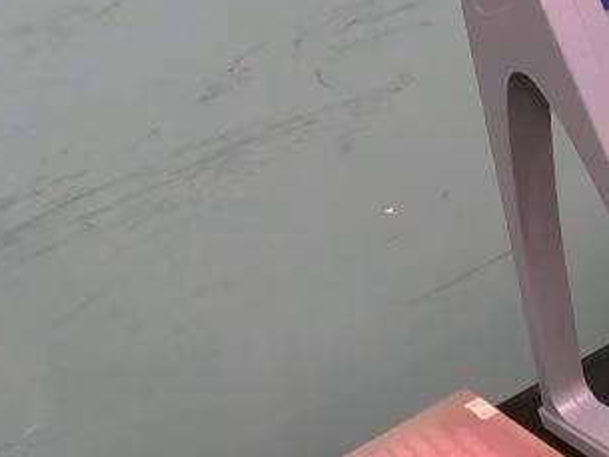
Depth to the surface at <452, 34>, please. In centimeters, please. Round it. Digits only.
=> 69
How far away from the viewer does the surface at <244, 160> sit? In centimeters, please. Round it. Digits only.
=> 67
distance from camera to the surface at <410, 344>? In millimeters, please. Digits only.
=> 734
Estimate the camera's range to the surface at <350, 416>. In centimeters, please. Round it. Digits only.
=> 73
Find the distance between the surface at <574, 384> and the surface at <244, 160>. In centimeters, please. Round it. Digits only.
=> 38
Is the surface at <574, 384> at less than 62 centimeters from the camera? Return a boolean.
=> True
